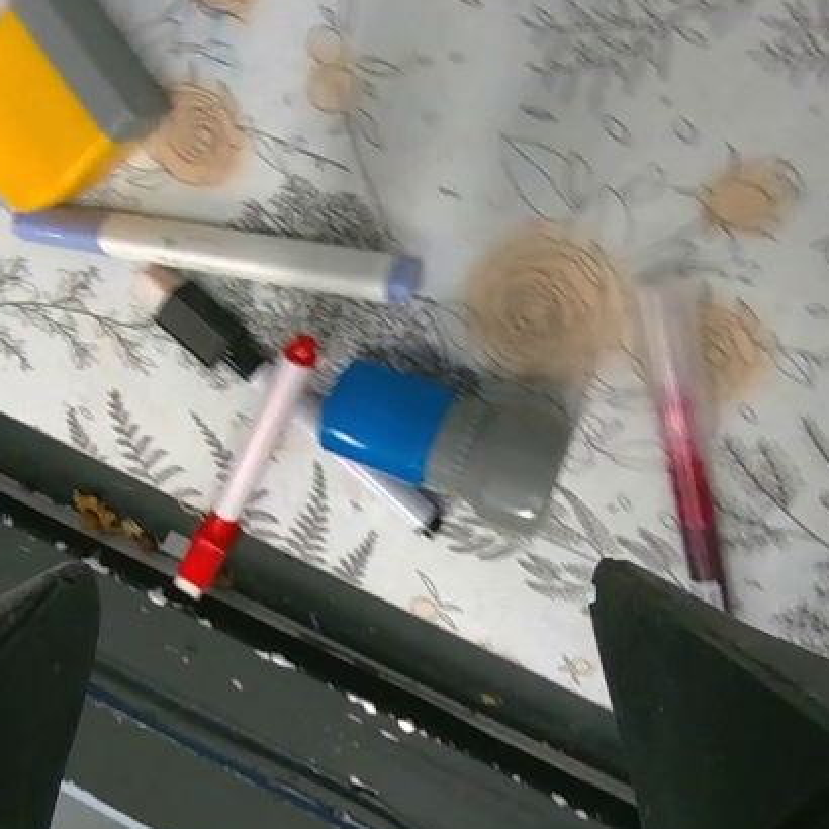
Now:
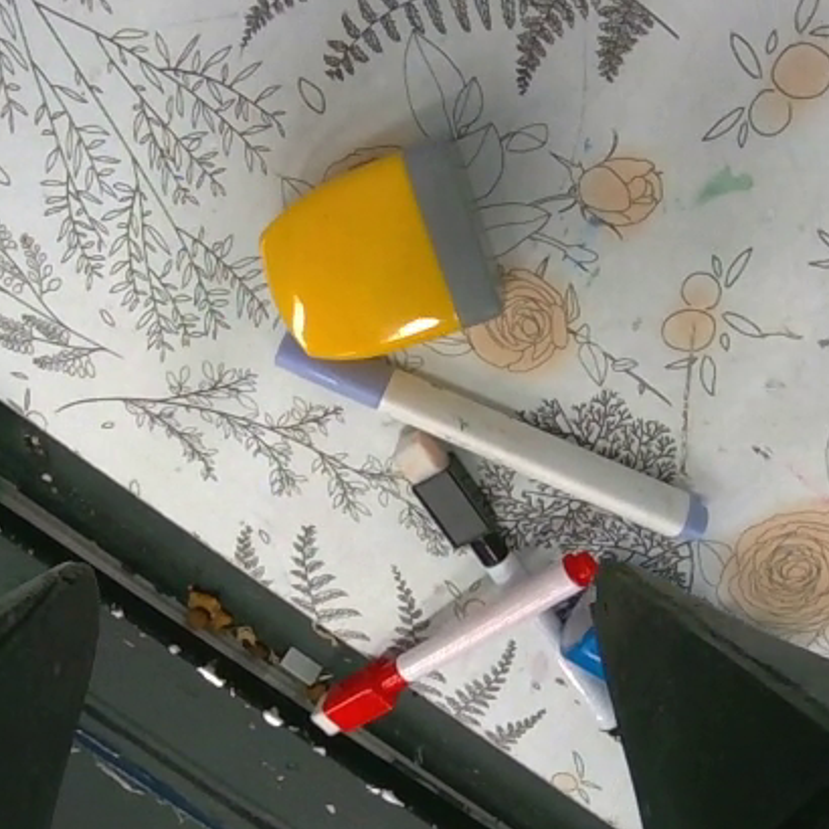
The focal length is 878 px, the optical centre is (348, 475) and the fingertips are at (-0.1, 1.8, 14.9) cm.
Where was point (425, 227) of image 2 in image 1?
[45, 55]
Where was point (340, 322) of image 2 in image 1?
[24, 170]
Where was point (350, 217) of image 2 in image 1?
out of view
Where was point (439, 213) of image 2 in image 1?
[52, 40]
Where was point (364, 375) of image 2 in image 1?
[82, 222]
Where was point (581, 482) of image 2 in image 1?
[298, 271]
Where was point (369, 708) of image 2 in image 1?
[209, 560]
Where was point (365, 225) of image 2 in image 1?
[7, 74]
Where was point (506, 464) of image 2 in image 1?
[234, 275]
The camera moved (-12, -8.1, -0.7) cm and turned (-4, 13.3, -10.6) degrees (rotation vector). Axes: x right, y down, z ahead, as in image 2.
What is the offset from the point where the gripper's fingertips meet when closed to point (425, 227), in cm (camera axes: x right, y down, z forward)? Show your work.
In image 1: (45, 55)
Lens distortion: small
Without the rotation = (45, 55) rotated by (4, -13.3, 10.6) degrees = (-119, -152)
Disparity in x = -119 - 425 = -544 px
Pixels from centre = -119 - 348 = -467 px
Depth = (focal length × move right - pixels from centre × move ahead) / disparity = (878 × (-12) - (-467) × (-0.7)) / (-544) = (-10536 - 326.9) / (-544) = -10862.9 / (-544) = 20.0 cm
Right of the camera = (x - centre x) × depth / focal length = (425 - 348) × 20.0 / 878 = 1.8 cm
Down from the camera = (y - centre y) × depth / focal length = (227 - 475) × 20.0 / 878 = -5.6 cm
From the fingertips = (right, down, depth) - fingertips = (1.8, -5.6, 20.0) - (-0.1, 1.8, 14.9) = (1.9, -7.4, 5.1) cm
Would the fingertips close on that exact spot? no
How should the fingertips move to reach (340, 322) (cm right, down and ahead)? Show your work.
In image 1: (24, 170)
Lens distortion: small
Without the rotation = (24, 170) rotated by (4, -13.3, 10.6) degrees = (-167, -26)
Disparity in x = -167 - 340 = -507 px
Pixels from centre = -167 - 348 = -515 px
Depth = (focal length × move right - pixels from centre × move ahead) / disparity = (878 × (-12) - (-515) × (-0.7)) / (-507) = (-10536 - 360.5) / (-507) = -10896.5 / (-507) = 21.5 cm
Right of the camera = (x - centre x) × depth / focal length = (340 - 348) × 21.5 / 878 = -0.2 cm
Down from the camera = (y - centre y) × depth / focal length = (322 - 475) × 21.5 / 878 = -3.7 cm
From the fingertips = (right, down, depth) - fingertips = (-0.2, -3.7, 21.5) - (-0.1, 1.8, 14.9) = (-0.1, -5.5, 6.6) cm
Would the fingertips close on that exact spot? no
